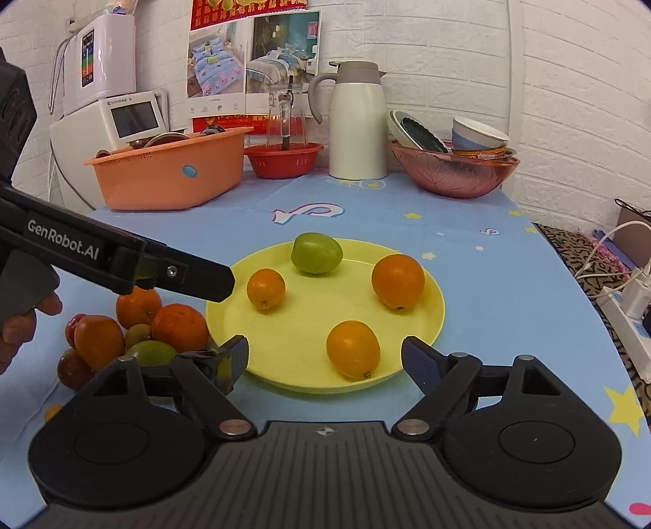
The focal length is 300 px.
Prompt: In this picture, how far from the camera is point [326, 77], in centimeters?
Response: about 54.5 centimeters

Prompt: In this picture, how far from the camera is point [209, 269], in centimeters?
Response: about 14.1 centimeters

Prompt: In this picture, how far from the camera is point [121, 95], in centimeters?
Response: about 63.6 centimeters

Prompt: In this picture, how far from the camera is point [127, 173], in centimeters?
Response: about 42.5 centimeters

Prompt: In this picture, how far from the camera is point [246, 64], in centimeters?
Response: about 63.8 centimeters

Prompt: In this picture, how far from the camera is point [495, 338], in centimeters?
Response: about 20.2 centimeters

